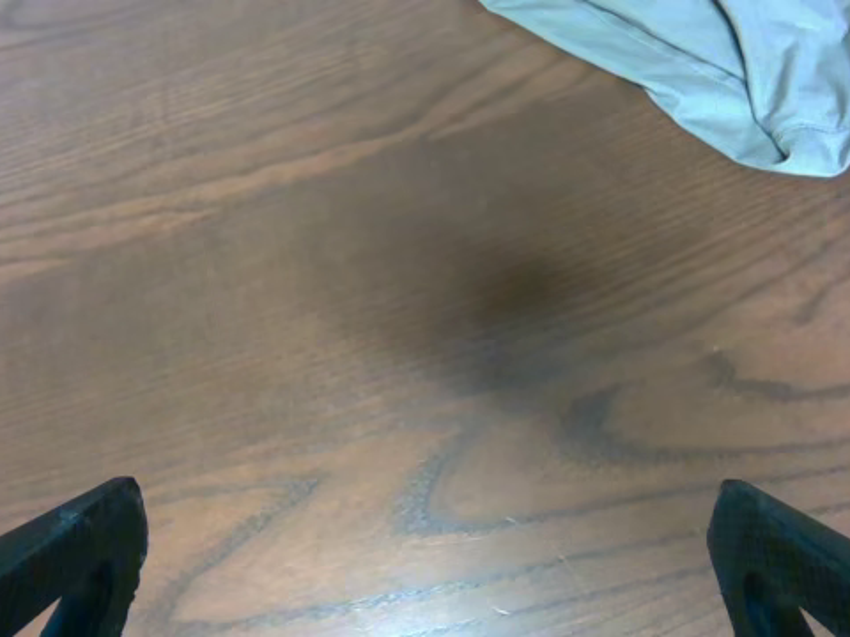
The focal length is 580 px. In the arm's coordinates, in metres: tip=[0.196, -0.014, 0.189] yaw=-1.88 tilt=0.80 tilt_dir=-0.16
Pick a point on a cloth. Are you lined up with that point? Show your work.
Cloth: pixel (797, 80)
Where the gripper would land if lowered straight down: (490, 532)
Gap right in the image ≈ 0.185 m
Gap up in the image ≈ 0.243 m
Image right, in the arm's axes = (cos(yaw), sin(yaw)) = (cos(-1.88), sin(-1.88)) = (-0.304, -0.953)
Image up, in the arm's axes = (-sin(yaw), cos(yaw)) = (0.953, -0.304)
Move = gap right × image right + gap up × image up = 0.185 × (-0.304, -0.953) + 0.243 × (0.953, -0.304) = (0.175, -0.250) m
New position = tip + move = (0.196, -0.014) + (0.175, -0.250) = (0.371, -0.264) m
Length of the move = √(0.175² + (-0.250)²) = 0.305 m
Lined up (within 0.02 m)? 0.305 ≥ 0.02, so no
